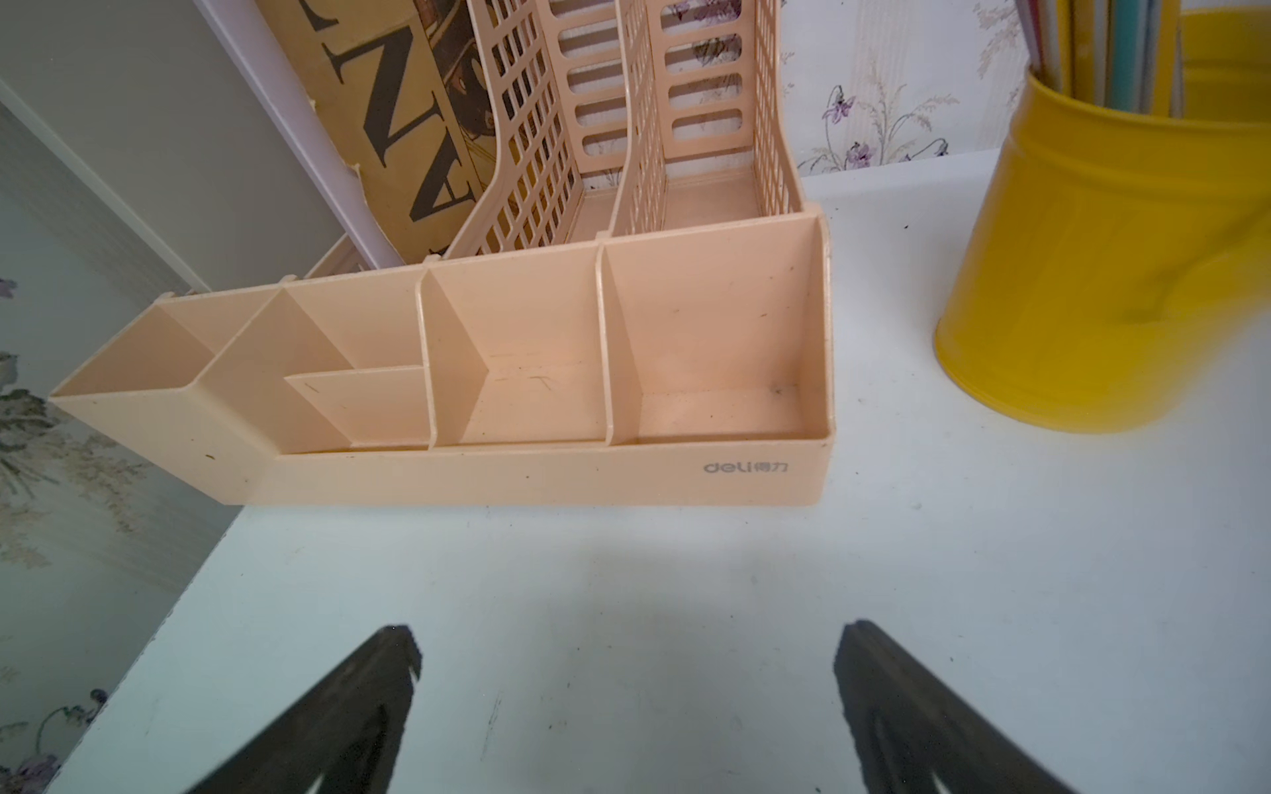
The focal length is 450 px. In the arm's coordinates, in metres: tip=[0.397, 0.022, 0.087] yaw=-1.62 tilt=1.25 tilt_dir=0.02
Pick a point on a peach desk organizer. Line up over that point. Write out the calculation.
Peach desk organizer: pixel (536, 386)
Where the gripper would land: (674, 724)
Error right in the picture ~ -0.055 m
Error up in the picture ~ 0.127 m
Picture right, in the arm's axes = (cos(yaw), sin(yaw)) = (cos(-1.62), sin(-1.62)) = (-0.049, -0.999)
Picture up, in the arm's axes = (-sin(yaw), cos(yaw)) = (0.999, -0.049)
Move = error right * picture right + error up * picture up = -0.055 * (-0.049, -0.999) + 0.127 * (0.999, -0.049) = (0.130, 0.049) m
Goal = tip + move = (0.397, 0.022) + (0.130, 0.049) = (0.527, 0.071) m
Length of the move = sqrt(0.130**2 + 0.049**2) = 0.139 m
Lined up before the move (within 0.02 m)? 0.139 >= 0.02, so no
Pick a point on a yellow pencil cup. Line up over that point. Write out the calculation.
Yellow pencil cup: pixel (1086, 261)
Where the gripper would land: (674, 724)
Error right in the picture ~ 0.155 m
Error up in the picture ~ 0.102 m
Picture right, in the arm's axes = (cos(yaw), sin(yaw)) = (cos(-1.62), sin(-1.62)) = (-0.049, -0.999)
Picture up, in the arm's axes = (-sin(yaw), cos(yaw)) = (0.999, -0.049)
Move = error right * picture right + error up * picture up = 0.155 * (-0.049, -0.999) + 0.102 * (0.999, -0.049) = (0.094, -0.160) m
Goal = tip + move = (0.397, 0.022) + (0.094, -0.160) = (0.491, -0.138) m
Length of the move = sqrt(0.094**2 + (-0.160)**2) = 0.186 m
Lined up before the move (within 0.02 m)? 0.186 >= 0.02, so no
